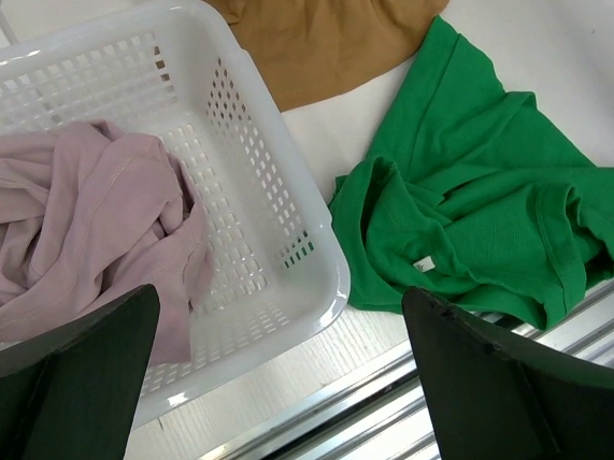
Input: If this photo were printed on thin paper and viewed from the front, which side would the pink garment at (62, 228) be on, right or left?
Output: Left.
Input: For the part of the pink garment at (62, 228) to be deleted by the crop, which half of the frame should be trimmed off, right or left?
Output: Left.
